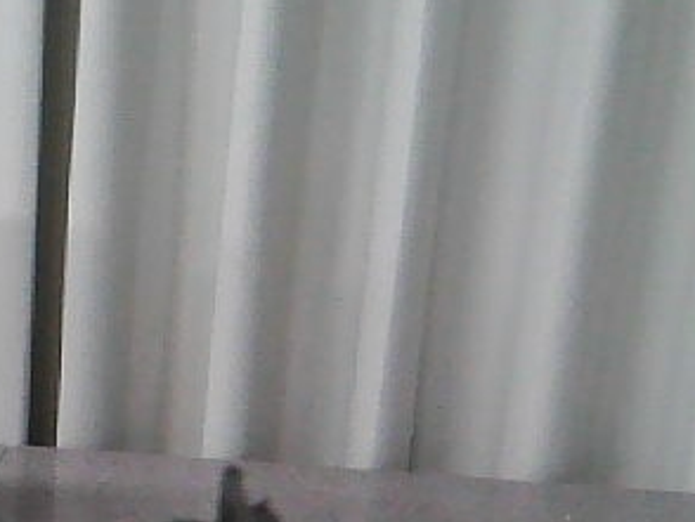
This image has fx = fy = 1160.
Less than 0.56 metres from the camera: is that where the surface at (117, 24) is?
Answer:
No
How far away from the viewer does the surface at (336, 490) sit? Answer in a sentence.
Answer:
I'd estimate 0.830 metres.
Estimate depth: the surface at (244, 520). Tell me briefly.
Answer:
Somewhere near 0.113 metres.
